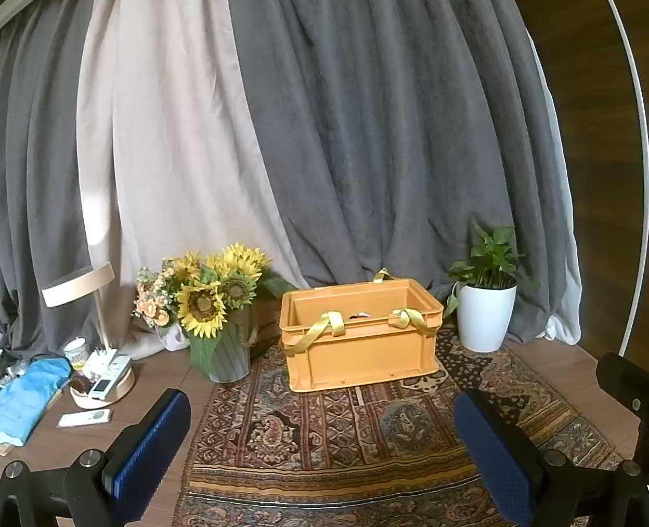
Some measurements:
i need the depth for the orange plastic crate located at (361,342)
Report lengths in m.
About 0.55 m.
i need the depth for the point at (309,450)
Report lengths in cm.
I'd estimate 42 cm.
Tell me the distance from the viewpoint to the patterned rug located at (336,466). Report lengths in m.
Estimated at 0.39 m.
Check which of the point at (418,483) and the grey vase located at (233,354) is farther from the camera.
The grey vase located at (233,354) is deeper.
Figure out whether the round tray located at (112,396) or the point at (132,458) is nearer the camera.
The point at (132,458).
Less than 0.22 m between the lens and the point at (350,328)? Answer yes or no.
no
